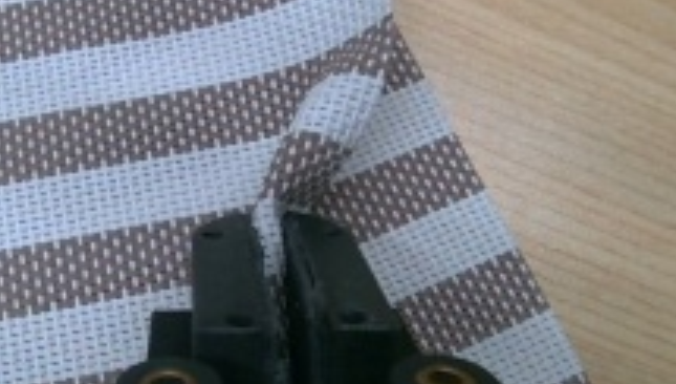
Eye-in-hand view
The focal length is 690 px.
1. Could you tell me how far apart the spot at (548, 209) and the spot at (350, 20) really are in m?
0.051
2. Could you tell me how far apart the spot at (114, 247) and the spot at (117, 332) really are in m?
0.017
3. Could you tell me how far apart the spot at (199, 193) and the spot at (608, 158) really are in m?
0.080
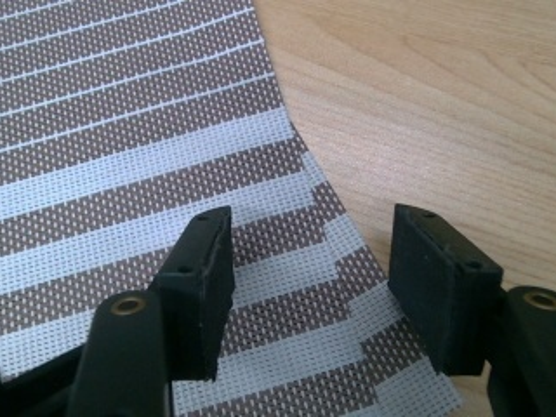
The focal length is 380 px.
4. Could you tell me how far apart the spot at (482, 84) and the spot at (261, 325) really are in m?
0.110
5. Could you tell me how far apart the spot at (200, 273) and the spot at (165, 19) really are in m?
0.114
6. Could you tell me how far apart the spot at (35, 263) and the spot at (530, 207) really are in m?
0.159
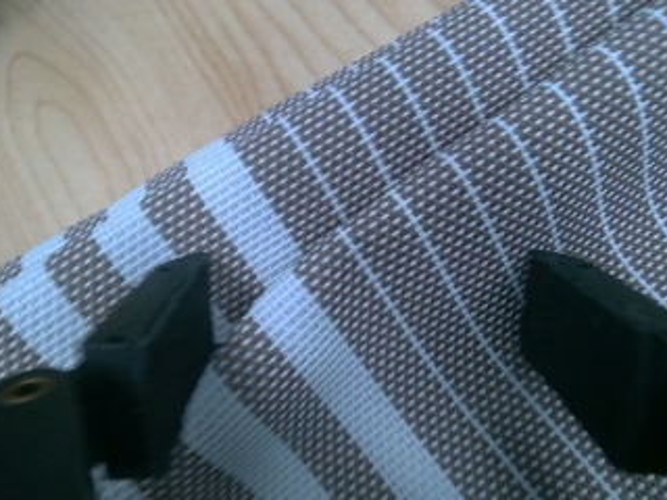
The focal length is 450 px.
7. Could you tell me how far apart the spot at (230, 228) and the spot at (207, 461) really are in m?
0.045
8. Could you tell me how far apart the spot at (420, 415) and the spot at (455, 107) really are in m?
0.069
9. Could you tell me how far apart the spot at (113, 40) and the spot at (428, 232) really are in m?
0.122
